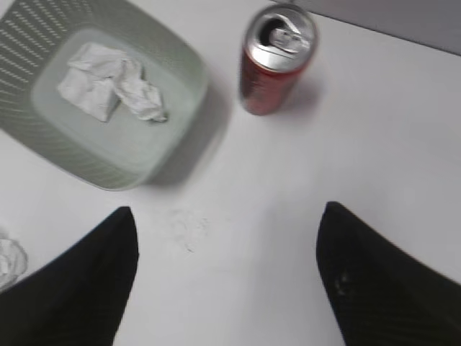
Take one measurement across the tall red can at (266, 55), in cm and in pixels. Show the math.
Actual size ~ 4.8 cm
Edge pixels: (243, 46), (302, 71)
Size in pixels = sqrt((302 - 243)**2 + (71 - 46)**2) = 64 px
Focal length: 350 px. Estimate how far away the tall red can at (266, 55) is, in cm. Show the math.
Depth = focal length * actual size / size in pixels = 350 * 4.8 / 64 = 26.2 cm
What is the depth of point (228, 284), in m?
0.38
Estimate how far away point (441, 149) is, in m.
0.39
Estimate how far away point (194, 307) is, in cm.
37.6
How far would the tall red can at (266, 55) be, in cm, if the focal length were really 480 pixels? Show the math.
Depth = focal length * actual size / size in pixels = 480 * 4.8 / 64 = 36.0 cm
